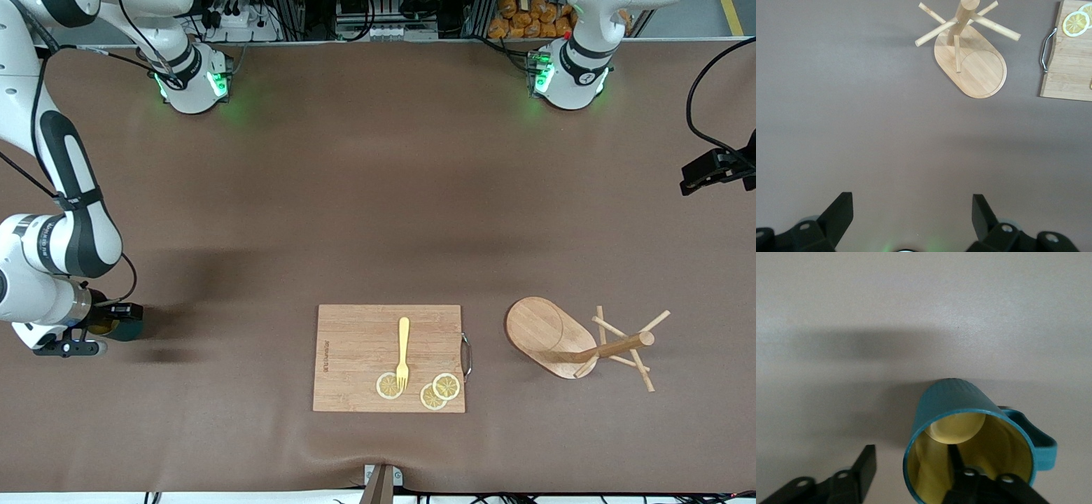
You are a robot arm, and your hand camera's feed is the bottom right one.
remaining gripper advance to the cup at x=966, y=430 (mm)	50
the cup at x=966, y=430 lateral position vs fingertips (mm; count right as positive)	54
